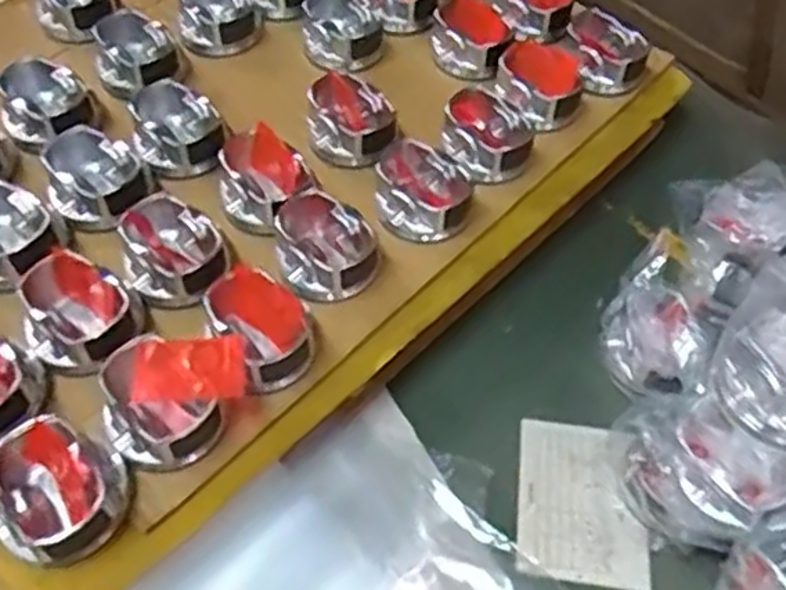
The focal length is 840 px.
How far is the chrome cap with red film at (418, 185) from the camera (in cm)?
61.7
